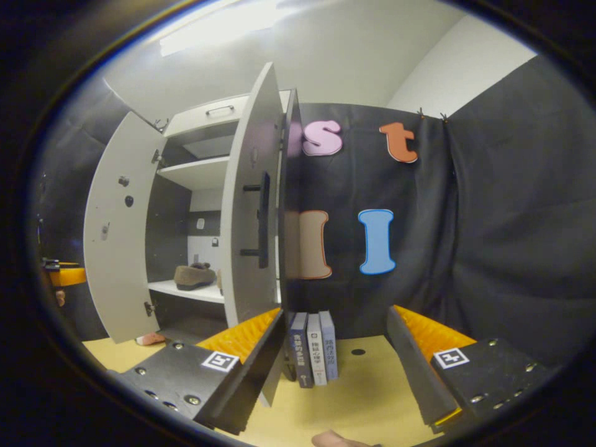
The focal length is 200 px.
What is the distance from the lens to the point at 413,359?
6.8 cm

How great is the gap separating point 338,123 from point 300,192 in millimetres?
469

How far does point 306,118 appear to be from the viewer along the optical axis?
904mm

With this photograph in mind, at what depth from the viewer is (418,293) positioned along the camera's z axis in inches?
29.68

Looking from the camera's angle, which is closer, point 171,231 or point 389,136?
point 171,231

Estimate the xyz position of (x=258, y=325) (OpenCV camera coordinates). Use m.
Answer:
(-0.031, 0.079, 0.120)

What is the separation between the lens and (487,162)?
535mm

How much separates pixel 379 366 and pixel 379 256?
0.534m

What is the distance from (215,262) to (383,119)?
3.875ft

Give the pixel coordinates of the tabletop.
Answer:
(365, 397)

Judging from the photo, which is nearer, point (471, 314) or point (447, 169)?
point (471, 314)

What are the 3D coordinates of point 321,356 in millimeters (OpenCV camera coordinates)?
(46, 423, 440)

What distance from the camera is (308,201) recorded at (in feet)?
2.753

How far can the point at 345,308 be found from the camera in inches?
31.14

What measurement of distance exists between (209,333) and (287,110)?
91.0cm

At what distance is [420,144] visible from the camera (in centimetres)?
83.4

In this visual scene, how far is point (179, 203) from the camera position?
2.600 ft
